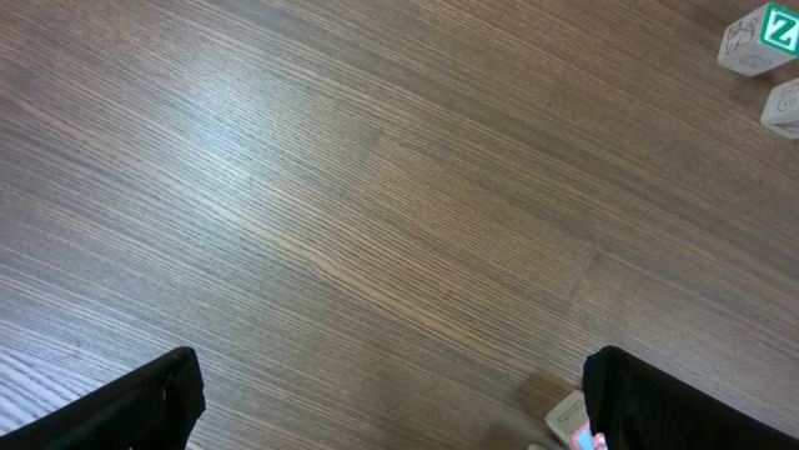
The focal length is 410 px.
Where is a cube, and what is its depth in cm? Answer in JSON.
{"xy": [772, 119], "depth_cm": 28.5}
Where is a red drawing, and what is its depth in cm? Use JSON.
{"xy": [742, 31], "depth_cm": 27.7}
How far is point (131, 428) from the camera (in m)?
0.072
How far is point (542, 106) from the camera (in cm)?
27.7
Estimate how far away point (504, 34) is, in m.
0.278
